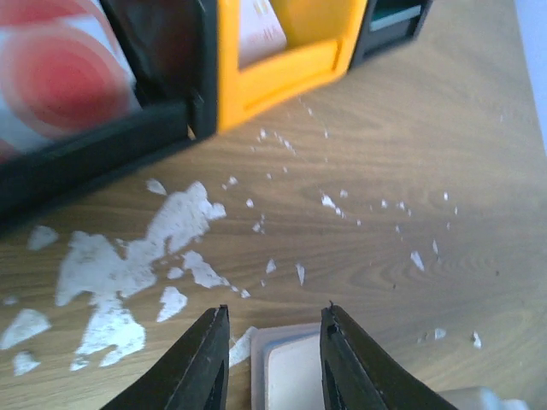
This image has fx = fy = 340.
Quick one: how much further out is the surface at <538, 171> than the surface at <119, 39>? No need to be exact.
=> 14 inches.
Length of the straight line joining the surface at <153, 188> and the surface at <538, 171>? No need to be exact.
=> 24 inches.
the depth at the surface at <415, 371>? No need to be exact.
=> 11 inches.
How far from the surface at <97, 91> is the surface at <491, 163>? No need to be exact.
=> 18 inches.
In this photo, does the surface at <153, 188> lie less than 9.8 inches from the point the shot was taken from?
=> Yes.
